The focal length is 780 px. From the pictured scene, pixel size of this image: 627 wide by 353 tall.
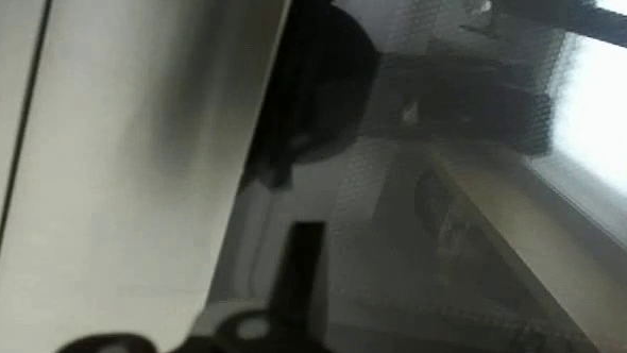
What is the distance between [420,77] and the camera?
214 mm

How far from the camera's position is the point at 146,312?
19.4 centimetres

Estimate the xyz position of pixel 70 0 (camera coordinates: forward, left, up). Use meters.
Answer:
(0.171, 0.051, 0.038)

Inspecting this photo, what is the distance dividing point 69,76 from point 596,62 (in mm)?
145

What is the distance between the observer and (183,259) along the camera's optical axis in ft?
0.626

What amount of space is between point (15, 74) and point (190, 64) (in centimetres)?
3.6

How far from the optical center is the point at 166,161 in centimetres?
18.3

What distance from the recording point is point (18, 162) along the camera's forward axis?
0.585ft

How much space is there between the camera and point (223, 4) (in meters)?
0.175

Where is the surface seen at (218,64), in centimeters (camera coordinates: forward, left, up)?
(17.8, 2.1, 2.5)

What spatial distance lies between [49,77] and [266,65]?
47mm

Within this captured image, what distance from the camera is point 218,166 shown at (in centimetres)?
18.5

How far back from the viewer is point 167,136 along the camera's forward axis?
18.2 cm

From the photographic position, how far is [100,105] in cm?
17.8

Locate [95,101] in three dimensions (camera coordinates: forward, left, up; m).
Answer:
(0.177, 0.048, 0.017)
